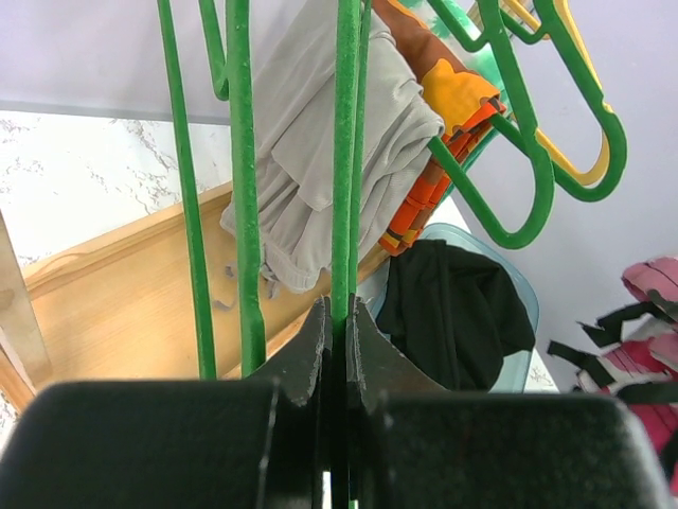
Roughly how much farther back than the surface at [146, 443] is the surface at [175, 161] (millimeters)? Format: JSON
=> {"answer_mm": 618}
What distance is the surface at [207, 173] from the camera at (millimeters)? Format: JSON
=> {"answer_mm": 667}
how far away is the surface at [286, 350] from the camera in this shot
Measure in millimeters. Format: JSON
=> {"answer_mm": 97}
